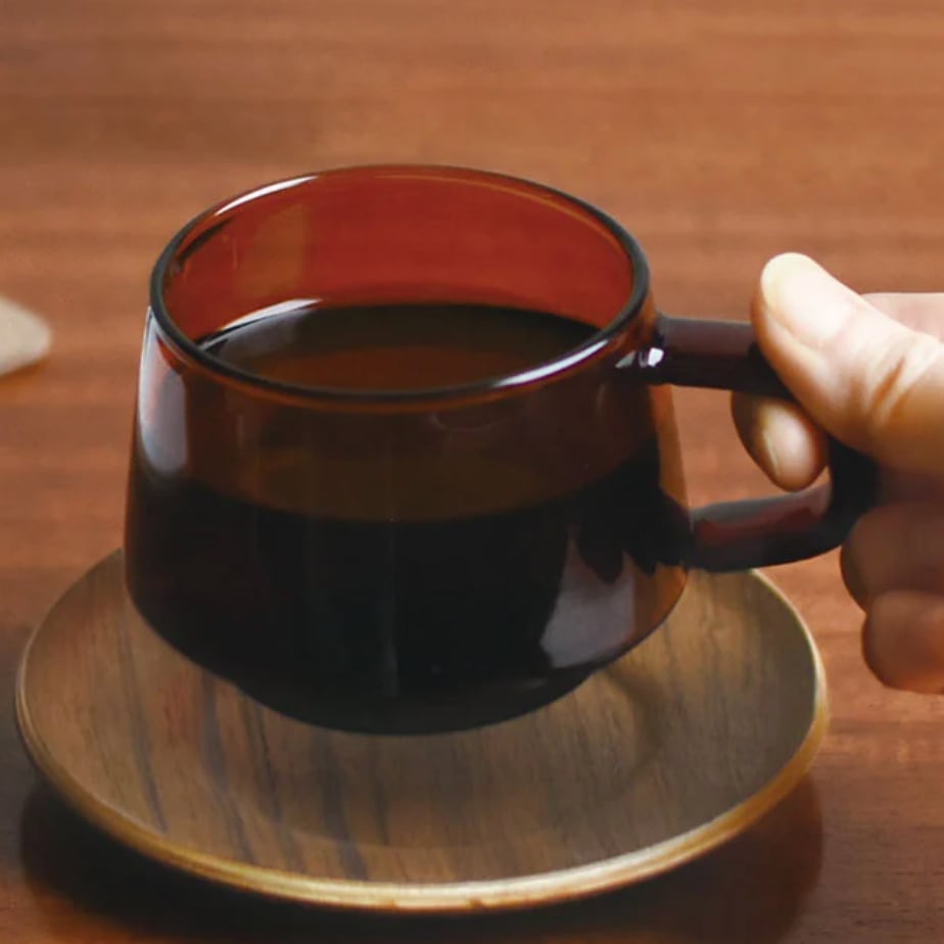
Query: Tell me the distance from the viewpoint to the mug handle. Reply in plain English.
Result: Along the camera's viewing axis, the mug handle is 0.417 m out.
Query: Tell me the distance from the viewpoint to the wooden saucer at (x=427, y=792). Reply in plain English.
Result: The wooden saucer at (x=427, y=792) has a depth from the camera of 0.421 m.
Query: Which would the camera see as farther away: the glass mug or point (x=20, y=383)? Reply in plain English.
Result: Between the glass mug and point (x=20, y=383), the one lying at greater depth is point (x=20, y=383).
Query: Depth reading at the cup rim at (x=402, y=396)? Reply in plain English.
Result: Along the camera's viewing axis, the cup rim at (x=402, y=396) is 0.374 m out.
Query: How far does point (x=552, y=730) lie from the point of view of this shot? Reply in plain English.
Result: Point (x=552, y=730) lies at roughly 0.436 m from the camera.
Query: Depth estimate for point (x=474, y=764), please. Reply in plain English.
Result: The distance between the lens and point (x=474, y=764) is 0.429 m.
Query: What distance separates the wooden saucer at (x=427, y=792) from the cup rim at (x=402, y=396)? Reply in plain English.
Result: The real-world distance between the wooden saucer at (x=427, y=792) and the cup rim at (x=402, y=396) is approximately 0.080 m.
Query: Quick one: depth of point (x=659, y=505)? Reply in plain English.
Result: The camera sees point (x=659, y=505) at a depth of 0.406 m.
